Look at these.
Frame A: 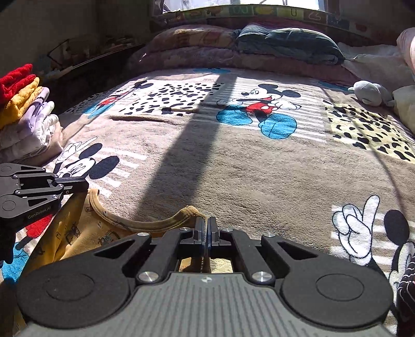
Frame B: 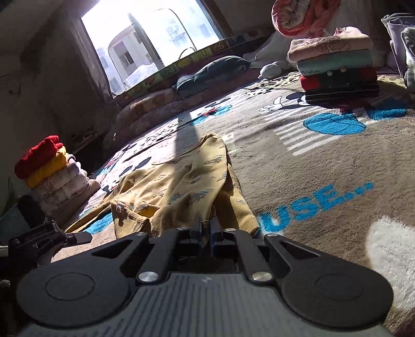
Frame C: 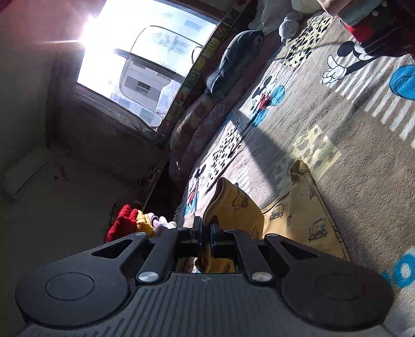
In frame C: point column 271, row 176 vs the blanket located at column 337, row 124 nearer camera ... the blanket located at column 337, row 124
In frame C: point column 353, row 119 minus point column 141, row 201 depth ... -178.5 centimetres
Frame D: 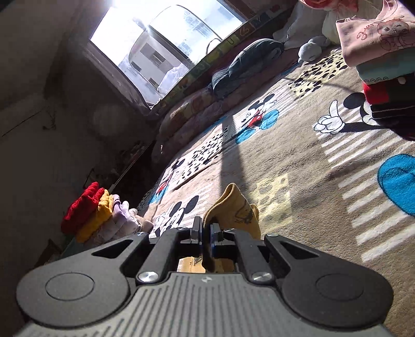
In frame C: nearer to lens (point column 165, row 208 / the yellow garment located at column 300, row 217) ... the yellow garment located at column 300, row 217
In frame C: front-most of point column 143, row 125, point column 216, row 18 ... point column 216, row 18
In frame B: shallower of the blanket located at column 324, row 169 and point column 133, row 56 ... the blanket located at column 324, row 169
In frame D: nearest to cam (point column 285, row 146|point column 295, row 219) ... point column 295, row 219
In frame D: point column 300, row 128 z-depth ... 39.6 centimetres
